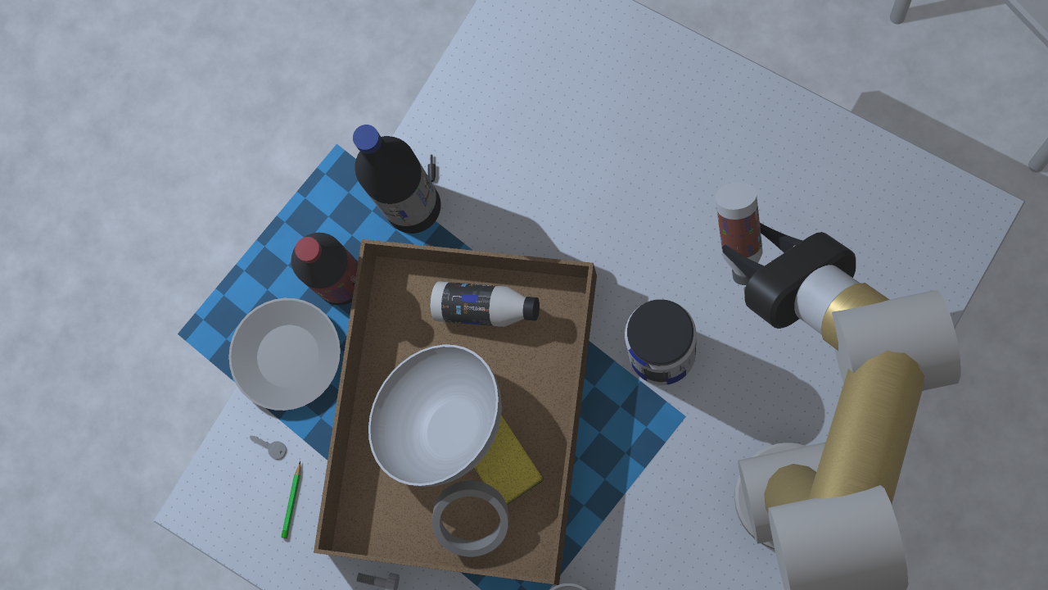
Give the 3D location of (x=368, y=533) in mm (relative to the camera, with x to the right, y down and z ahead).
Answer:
(-199, 306, 1905)

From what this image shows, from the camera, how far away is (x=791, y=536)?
1.383 metres

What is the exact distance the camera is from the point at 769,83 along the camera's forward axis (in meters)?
1.973

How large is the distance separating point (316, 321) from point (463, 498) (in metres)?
0.304

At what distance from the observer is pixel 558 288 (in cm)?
194.4

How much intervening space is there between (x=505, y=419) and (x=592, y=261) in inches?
9.29

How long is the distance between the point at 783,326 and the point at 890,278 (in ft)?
1.076

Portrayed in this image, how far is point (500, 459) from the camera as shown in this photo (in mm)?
1880

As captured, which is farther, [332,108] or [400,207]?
[332,108]

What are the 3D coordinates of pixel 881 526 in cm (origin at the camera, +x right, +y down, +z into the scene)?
(33.0, 21.3, 137.2)

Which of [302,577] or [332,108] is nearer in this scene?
[302,577]

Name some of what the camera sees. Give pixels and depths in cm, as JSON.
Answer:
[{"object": "pencil", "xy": [291, 502], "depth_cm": 191.9}, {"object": "plate", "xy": [284, 354], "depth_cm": 196.4}]

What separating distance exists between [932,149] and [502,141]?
1.098 meters

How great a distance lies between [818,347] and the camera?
74.63 inches

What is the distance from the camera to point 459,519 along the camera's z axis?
1.897m

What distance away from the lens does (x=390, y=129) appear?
2.882 metres

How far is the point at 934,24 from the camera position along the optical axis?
2.808 meters

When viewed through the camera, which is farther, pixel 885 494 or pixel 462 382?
pixel 462 382
